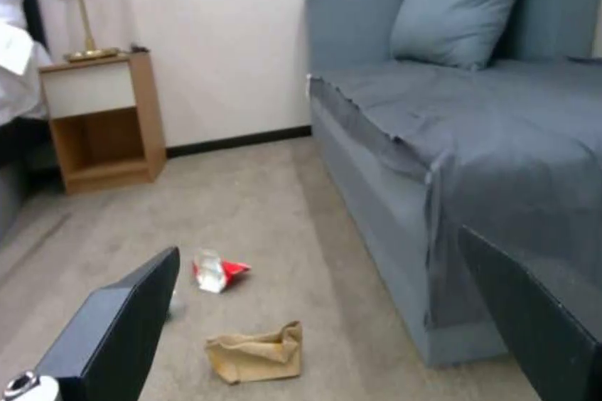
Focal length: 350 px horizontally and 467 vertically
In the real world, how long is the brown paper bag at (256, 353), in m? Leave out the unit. 0.174
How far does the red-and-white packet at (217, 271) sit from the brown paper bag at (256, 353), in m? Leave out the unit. 0.291
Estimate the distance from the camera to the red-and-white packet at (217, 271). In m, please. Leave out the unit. 0.894
